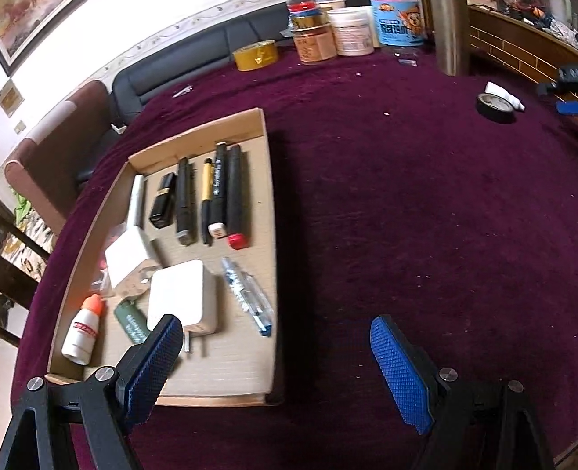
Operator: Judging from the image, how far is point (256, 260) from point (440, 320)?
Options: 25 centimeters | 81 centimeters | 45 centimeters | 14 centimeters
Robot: 14 centimeters
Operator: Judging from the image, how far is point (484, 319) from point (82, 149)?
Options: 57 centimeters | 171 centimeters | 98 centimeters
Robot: 171 centimeters
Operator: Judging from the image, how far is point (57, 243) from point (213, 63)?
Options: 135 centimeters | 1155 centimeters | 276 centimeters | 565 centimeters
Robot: 135 centimeters
